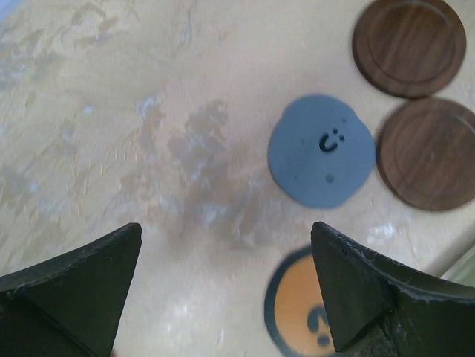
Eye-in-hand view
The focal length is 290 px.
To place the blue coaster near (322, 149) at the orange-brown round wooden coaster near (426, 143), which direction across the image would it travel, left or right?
right
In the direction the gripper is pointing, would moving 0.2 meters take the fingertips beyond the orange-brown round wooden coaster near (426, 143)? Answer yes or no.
yes
